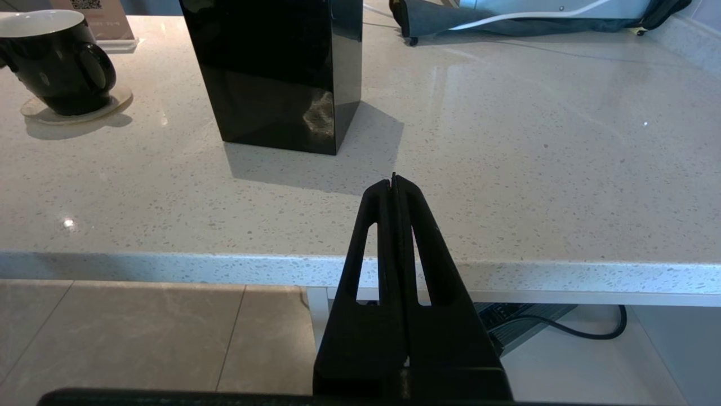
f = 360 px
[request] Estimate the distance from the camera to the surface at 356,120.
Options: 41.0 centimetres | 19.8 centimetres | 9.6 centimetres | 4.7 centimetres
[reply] 41.0 centimetres
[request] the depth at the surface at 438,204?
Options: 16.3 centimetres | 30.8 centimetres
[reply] 30.8 centimetres
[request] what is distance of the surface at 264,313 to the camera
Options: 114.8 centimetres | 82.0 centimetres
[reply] 114.8 centimetres
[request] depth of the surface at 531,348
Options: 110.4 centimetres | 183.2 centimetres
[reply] 110.4 centimetres
